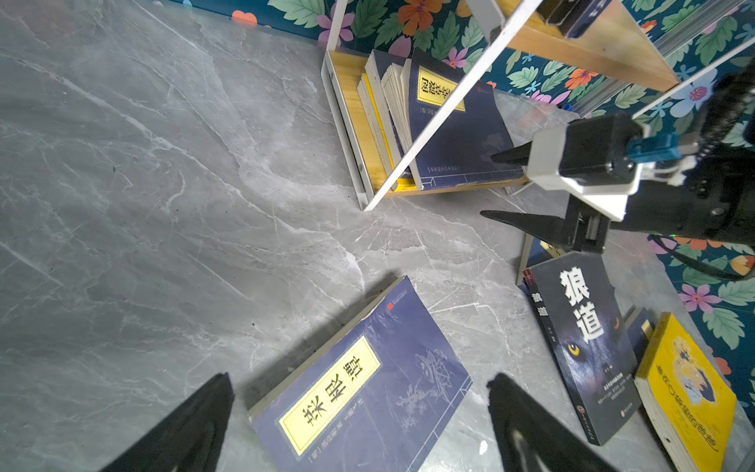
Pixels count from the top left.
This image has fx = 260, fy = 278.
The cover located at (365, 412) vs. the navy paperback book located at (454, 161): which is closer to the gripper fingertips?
cover
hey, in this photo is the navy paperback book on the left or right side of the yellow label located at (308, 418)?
right
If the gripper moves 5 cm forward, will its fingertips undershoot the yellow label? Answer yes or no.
yes
